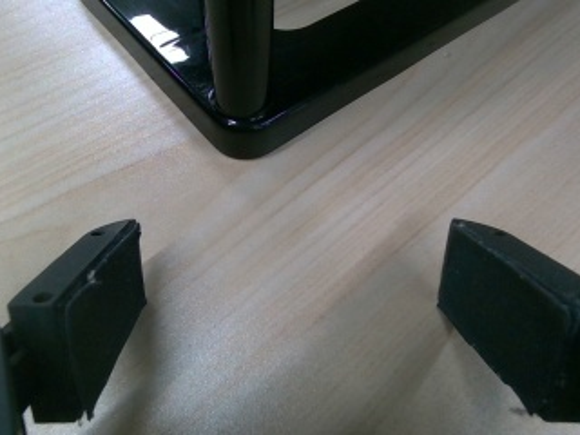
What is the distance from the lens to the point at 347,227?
4.54 inches

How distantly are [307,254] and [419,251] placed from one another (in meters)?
0.03

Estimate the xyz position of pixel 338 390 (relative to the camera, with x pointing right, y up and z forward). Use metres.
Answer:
(0.011, -0.041, 0.094)

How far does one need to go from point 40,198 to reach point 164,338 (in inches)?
2.29

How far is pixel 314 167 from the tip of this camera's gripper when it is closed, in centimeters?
2.7

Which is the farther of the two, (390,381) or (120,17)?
(120,17)

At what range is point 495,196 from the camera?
12.5 cm

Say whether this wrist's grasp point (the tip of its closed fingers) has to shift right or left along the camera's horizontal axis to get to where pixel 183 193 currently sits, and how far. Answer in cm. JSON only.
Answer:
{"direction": "left", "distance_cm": 3.1}

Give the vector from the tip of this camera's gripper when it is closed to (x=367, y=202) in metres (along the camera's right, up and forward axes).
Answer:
(0.024, 0.012, 0.006)

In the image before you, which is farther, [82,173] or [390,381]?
[82,173]

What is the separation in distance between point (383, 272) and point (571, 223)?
6.0cm

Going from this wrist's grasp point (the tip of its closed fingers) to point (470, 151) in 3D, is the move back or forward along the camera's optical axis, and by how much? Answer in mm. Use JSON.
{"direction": "forward", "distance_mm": 19}

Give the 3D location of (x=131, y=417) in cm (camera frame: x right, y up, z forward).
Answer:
(-3.6, -4.6, 8.7)

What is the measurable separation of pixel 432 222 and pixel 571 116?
0.232ft

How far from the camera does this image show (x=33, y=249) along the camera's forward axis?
10.3cm

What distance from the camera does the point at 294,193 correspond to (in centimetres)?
11.9

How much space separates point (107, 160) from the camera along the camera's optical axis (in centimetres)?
11.9

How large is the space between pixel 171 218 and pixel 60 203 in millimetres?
34

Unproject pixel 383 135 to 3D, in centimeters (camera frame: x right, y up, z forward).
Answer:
(3.0, 2.7, 13.3)

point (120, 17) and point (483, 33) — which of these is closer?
point (120, 17)

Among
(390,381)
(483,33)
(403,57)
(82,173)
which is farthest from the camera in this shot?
(483,33)

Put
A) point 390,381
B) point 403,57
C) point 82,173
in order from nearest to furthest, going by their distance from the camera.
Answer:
point 390,381, point 82,173, point 403,57

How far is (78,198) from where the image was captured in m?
0.11

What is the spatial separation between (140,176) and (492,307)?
9.7 cm

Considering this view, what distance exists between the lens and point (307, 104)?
121 mm

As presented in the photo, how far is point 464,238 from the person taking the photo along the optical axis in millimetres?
84

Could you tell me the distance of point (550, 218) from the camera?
0.12 meters
